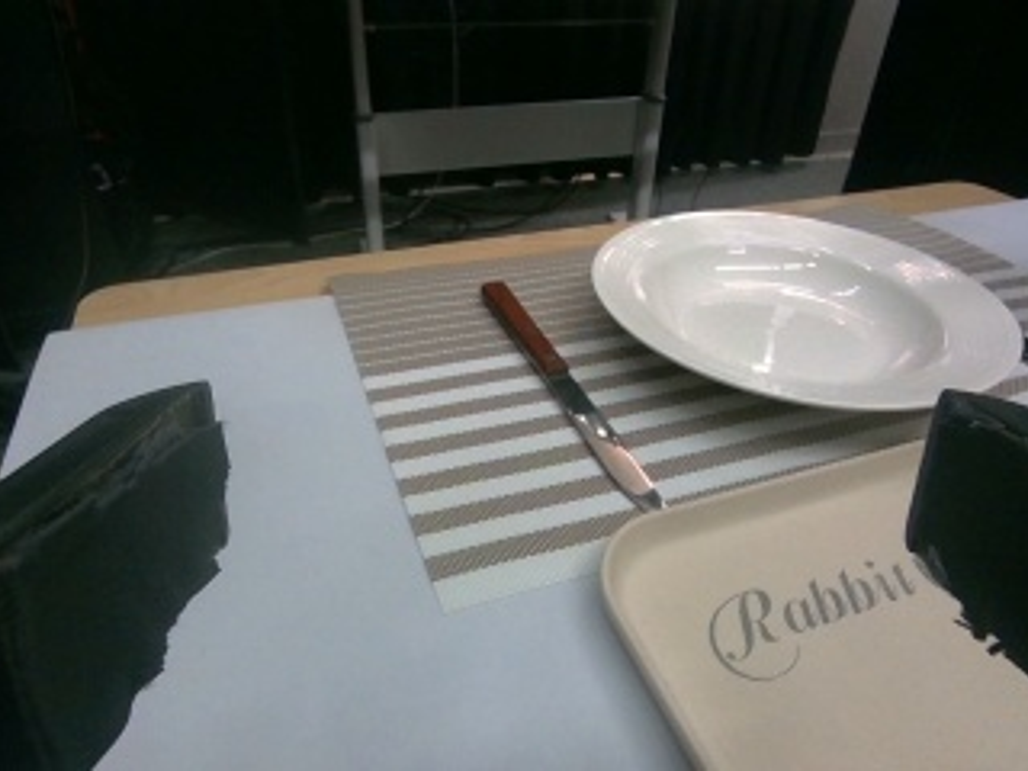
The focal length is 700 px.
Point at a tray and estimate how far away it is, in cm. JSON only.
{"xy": [814, 666], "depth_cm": 22.3}
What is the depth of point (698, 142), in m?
2.413
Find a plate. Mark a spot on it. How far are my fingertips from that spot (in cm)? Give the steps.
Where the fingertips would meet: at (560, 432), depth: about 11.4 cm
Plate: at (788, 303), depth: about 41.4 cm
Forward = object depth - fingertip depth = 41.4 - 11.4 = 30.0 cm
Right of the fingertips: about 16.1 cm
Down from the fingertips: about -5.7 cm
Straight-line distance = sqrt(forward^2 + right^2 + down^2) = sqrt(30.0^2 + 16.1^2 + (-5.7)^2) = 34.5 cm
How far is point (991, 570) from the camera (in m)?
0.075
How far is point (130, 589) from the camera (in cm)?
7.1
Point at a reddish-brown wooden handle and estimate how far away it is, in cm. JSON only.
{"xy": [499, 297], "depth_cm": 40.7}
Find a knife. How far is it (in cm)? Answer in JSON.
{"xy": [611, 454], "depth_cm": 30.7}
